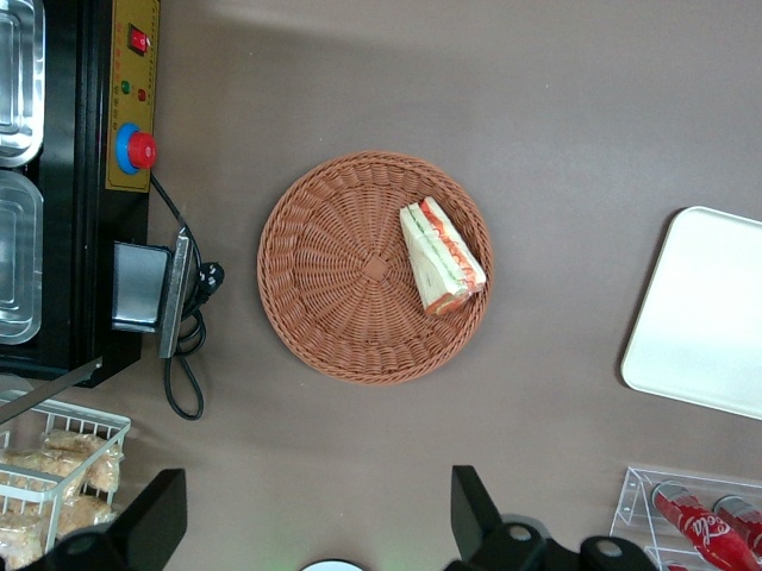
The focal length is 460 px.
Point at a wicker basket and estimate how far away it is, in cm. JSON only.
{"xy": [335, 274], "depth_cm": 60.9}
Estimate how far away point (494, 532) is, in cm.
11.1
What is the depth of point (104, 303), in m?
0.527
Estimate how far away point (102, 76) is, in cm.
46.2
